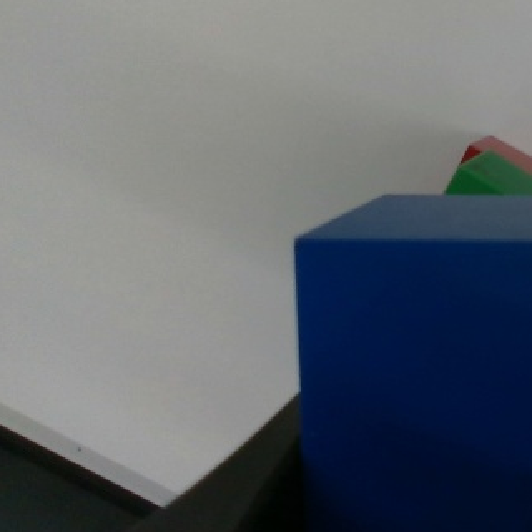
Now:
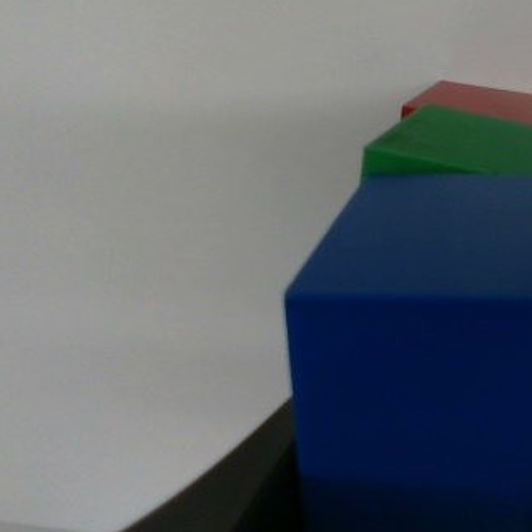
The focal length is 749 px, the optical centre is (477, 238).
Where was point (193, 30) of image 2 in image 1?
[308, 19]
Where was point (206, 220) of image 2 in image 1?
[246, 171]
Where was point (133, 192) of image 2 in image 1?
[196, 123]
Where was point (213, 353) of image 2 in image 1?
[198, 283]
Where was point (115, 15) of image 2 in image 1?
out of view
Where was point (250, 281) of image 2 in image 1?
[259, 236]
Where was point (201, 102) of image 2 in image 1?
[288, 77]
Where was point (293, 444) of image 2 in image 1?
on the gripper
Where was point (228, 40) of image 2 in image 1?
[333, 39]
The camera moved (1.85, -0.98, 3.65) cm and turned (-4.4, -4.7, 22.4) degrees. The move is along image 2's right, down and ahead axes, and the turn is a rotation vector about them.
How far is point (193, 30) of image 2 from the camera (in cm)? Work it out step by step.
In image 1: (308, 19)
Lens distortion: small
Corrected for the turn = (308, 19) rotated by (4.4, 4.7, -22.4) degrees = (286, 32)
Shift in x = 286 - 193 = 93 px
Pixels from centre = 286 - 477 = -191 px
Depth = (focal length × move right - pixels from centre × move ahead) / shift = (749 × 1.85 - (-191) × 3.65) / 93 = (1385.65 - (-697.15)) / 93 = 2082.8 / 93 = 22.4 cm
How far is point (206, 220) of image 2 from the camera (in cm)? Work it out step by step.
In image 1: (246, 171)
Lens distortion: small
Corrected for the turn = (246, 171) rotated by (4.4, 4.7, -22.4) degrees = (290, 196)
Shift in x = 290 - 206 = 84 px
Pixels from centre = 290 - 477 = -187 px
Depth = (focal length × move right - pixels from centre × move ahead) / shift = (749 × 1.85 - (-187) × 3.65) / 84 = (1385.65 - (-682.55)) / 84 = 2068.2 / 84 = 24.6 cm
